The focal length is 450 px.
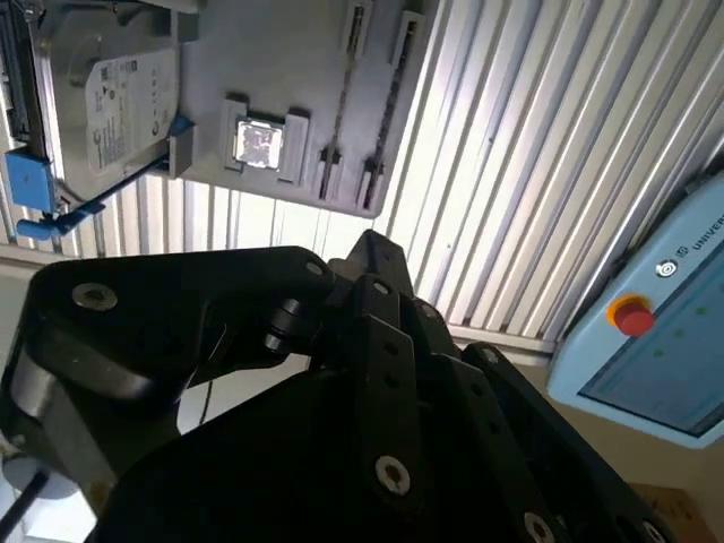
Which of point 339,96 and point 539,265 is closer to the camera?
point 339,96

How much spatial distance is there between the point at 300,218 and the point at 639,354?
0.349m

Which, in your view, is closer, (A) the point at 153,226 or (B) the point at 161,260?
(B) the point at 161,260

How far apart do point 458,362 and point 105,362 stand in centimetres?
6.8

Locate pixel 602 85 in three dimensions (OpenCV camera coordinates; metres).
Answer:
(0.182, -0.140, 0.334)

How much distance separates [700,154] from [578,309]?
6.55 inches

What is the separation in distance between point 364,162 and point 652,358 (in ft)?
1.108

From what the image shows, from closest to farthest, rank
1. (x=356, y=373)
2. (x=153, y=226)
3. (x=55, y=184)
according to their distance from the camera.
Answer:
(x=356, y=373) → (x=55, y=184) → (x=153, y=226)

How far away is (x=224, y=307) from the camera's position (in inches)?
3.57

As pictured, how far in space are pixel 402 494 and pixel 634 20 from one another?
37.5 cm

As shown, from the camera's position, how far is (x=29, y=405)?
7.3 centimetres

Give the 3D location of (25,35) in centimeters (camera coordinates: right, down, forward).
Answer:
(-13.9, -9.7, 18.4)

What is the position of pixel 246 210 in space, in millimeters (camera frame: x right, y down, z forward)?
(-101, -52, 391)

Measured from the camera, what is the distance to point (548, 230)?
1.302ft

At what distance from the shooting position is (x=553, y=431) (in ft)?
0.312

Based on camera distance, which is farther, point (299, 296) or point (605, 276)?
point (605, 276)

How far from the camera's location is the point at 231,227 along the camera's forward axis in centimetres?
40.0

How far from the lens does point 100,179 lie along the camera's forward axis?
0.252 meters

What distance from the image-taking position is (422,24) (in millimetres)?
291

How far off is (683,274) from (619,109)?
15.4 cm

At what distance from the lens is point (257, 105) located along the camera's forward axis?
33.7cm

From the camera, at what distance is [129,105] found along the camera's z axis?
265mm

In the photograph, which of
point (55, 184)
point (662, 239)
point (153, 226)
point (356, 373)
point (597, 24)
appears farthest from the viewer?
point (153, 226)
